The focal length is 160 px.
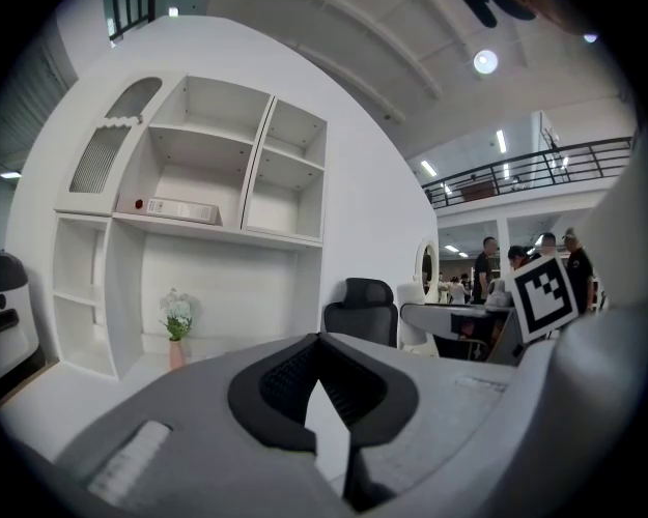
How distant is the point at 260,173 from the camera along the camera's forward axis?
62.2 cm

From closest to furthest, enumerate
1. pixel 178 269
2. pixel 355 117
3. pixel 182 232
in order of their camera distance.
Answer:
pixel 182 232 < pixel 178 269 < pixel 355 117

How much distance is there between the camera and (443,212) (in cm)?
398.8

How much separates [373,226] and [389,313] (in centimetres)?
63.0

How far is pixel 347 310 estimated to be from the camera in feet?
2.829

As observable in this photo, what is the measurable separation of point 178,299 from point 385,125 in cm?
714.4

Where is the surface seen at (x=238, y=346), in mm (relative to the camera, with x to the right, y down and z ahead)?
(-388, 406, 614)

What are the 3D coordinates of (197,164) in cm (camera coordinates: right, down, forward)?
(-55.2, -41.4, 50.3)

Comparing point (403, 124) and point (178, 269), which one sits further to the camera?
point (403, 124)

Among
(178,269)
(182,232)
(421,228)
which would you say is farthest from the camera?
(421,228)

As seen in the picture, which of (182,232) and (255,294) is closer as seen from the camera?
(182,232)

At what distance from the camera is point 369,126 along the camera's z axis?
4.052 feet

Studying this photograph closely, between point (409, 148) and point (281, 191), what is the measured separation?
20.963ft

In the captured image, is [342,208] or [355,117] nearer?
[342,208]

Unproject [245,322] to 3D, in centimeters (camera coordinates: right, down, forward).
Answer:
(-35.6, 29.2, 63.9)

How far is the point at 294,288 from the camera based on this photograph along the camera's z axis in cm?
76.0

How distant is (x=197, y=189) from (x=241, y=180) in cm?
20.2

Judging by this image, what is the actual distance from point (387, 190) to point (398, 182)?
0.276 m

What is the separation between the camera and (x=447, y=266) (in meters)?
7.288

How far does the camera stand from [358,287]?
34.27 inches

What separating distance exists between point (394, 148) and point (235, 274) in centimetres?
194.2

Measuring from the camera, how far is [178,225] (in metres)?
0.337

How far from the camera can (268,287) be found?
0.703 m
